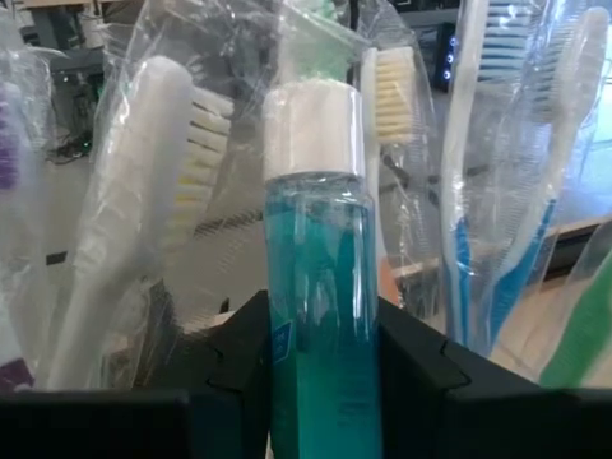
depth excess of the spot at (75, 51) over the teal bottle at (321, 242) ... 244.9 cm
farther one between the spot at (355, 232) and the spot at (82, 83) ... The spot at (82, 83)
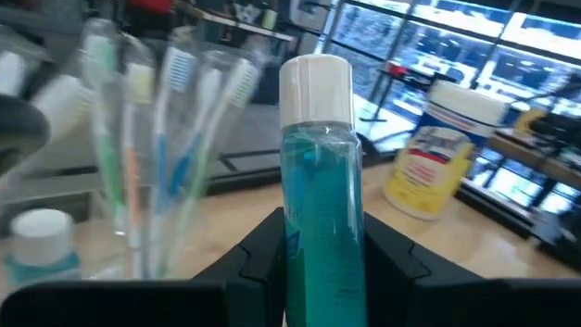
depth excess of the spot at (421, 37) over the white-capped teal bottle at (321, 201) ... 435.5 cm
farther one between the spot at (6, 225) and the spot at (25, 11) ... The spot at (25, 11)
